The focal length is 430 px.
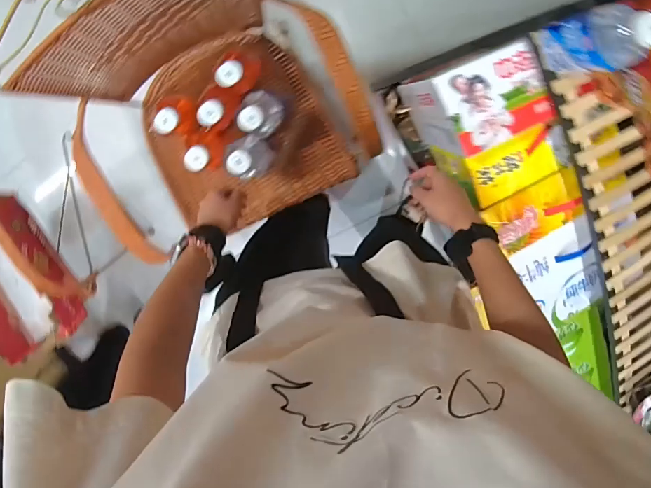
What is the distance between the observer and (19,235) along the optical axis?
2.914 feet

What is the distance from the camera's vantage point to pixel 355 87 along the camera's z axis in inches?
27.50

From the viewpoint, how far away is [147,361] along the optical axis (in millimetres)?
377

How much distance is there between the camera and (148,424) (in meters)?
0.230

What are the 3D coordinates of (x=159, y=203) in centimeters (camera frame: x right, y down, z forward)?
(-56.9, -13.3, 138.9)

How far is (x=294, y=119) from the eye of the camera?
0.892 m

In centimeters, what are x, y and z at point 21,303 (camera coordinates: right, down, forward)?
(-90.8, 19.0, 103.9)

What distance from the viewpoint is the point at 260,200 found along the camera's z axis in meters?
0.958

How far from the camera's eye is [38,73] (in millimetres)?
487

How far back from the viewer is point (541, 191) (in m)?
0.712

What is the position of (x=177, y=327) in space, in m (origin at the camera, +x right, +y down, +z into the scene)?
(-0.157, 0.090, 0.432)

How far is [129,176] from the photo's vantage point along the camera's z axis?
53.64 inches

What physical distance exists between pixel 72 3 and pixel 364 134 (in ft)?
1.736

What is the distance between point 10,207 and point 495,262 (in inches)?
43.72

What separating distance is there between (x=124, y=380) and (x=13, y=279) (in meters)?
1.002
